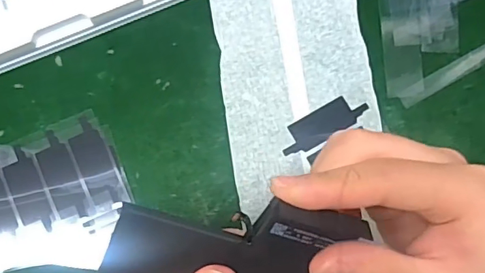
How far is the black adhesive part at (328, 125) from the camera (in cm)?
29.7
